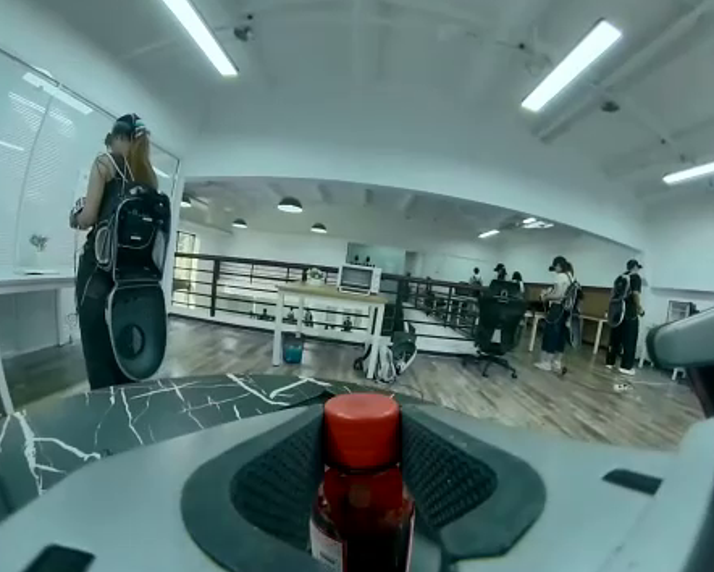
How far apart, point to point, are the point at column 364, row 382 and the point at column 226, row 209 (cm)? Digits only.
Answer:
468.4
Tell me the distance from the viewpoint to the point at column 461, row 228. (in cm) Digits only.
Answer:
487.3
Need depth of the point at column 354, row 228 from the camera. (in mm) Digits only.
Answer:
4902
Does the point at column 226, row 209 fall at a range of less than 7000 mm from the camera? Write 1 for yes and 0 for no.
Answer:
1
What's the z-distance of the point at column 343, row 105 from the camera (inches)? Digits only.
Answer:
116.3
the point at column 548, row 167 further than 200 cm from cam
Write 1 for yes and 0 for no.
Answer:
1
